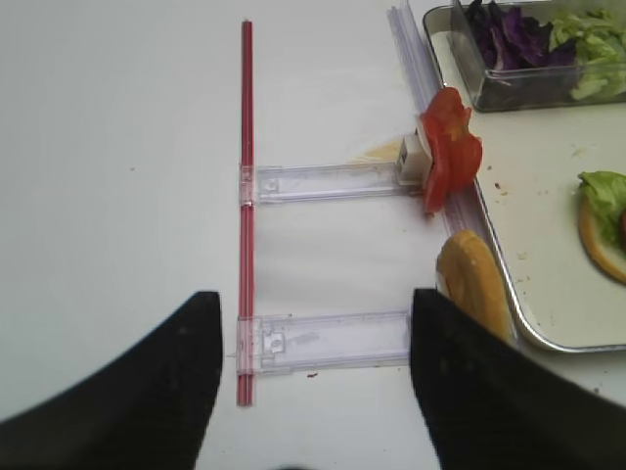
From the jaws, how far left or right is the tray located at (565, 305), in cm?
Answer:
right 14.6 cm
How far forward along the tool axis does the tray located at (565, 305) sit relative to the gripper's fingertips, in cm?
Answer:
13.6 cm
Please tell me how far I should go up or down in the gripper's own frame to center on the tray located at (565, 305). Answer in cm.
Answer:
down 8.2 cm
